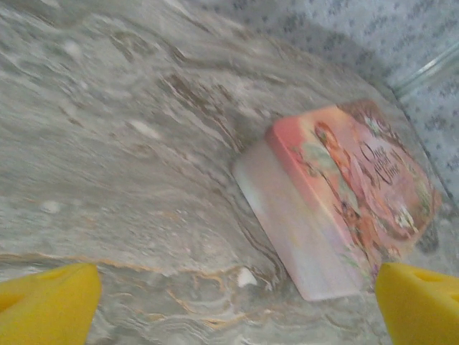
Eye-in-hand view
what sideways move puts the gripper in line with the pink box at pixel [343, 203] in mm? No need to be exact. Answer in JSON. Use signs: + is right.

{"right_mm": 100}

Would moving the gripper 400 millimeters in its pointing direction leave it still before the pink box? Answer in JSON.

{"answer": false}

